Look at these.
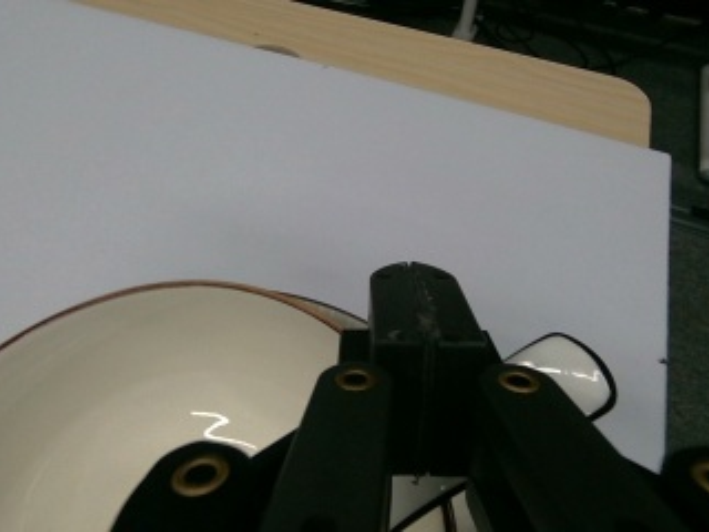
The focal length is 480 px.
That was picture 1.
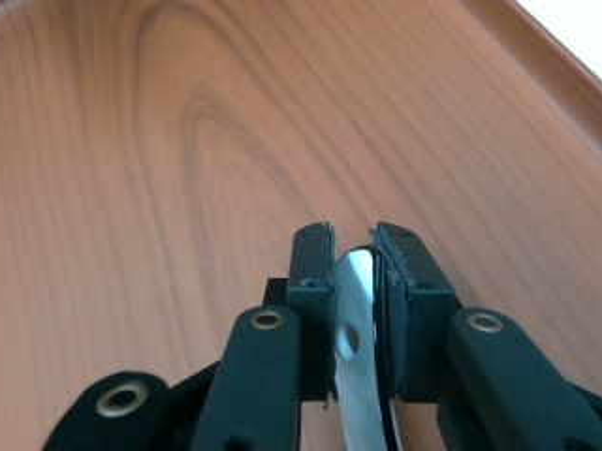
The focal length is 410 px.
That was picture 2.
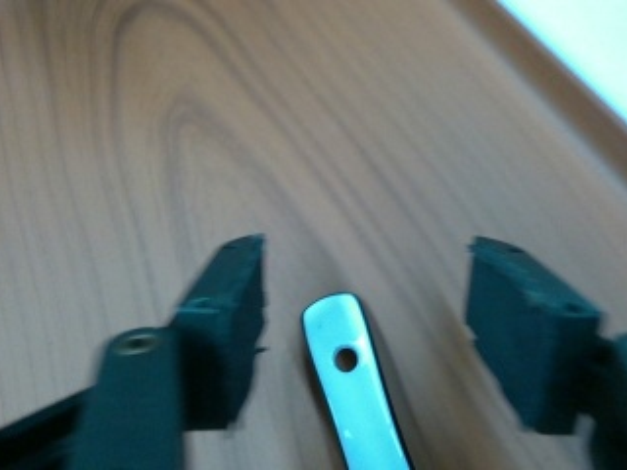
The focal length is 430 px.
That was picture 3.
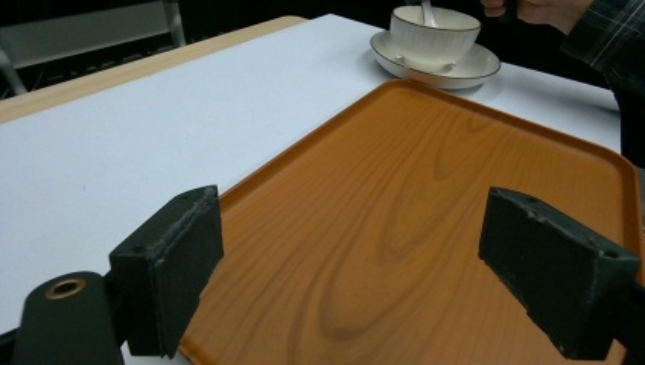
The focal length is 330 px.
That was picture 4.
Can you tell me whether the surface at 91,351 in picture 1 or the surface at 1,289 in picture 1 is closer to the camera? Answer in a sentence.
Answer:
That's the surface at 91,351 in picture 1.
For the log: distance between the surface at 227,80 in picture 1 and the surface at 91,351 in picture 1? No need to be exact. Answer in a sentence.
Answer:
I get 20 cm.
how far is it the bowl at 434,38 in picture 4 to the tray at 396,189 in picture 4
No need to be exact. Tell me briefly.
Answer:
Roughly 23 cm.
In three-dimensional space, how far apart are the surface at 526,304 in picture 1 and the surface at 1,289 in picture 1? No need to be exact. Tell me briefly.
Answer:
Somewhere around 22 cm.
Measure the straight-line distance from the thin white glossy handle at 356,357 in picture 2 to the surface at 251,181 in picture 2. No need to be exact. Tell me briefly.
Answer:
~8 cm
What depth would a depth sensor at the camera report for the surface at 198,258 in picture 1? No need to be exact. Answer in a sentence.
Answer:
The camera is 21 cm from the surface at 198,258 in picture 1.
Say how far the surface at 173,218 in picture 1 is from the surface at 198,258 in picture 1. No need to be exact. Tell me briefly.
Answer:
Around 3 cm.
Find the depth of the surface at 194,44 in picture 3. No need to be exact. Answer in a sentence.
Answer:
I'd estimate 18 cm.
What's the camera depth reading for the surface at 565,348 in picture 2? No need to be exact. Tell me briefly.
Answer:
Roughly 11 cm.
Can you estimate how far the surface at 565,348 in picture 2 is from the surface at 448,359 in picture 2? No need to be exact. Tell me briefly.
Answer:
Roughly 6 cm.
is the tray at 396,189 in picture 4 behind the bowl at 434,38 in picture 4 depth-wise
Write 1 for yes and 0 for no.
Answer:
0
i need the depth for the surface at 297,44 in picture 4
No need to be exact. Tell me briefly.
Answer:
About 51 cm from the camera.
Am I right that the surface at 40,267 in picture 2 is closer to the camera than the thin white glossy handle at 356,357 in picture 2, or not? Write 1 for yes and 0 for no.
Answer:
0
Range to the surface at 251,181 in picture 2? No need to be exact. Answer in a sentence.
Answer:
That's 14 cm.
